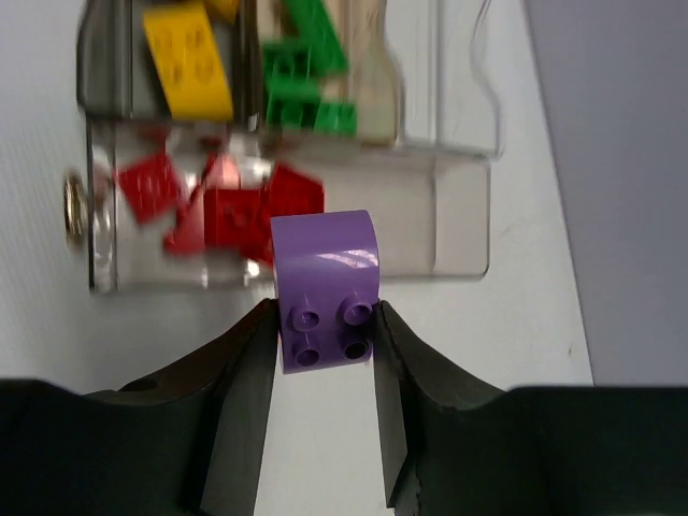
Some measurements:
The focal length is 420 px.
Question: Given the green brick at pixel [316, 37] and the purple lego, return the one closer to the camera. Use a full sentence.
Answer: Out of the green brick at pixel [316, 37] and the purple lego, closest to the camera is the purple lego.

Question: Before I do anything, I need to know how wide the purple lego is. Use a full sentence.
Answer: To fit around the purple lego, the fingers should spread 0.032 metres.

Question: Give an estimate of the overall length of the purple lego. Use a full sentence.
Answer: The maximum extent of the purple lego is roughly 0.053 metres.

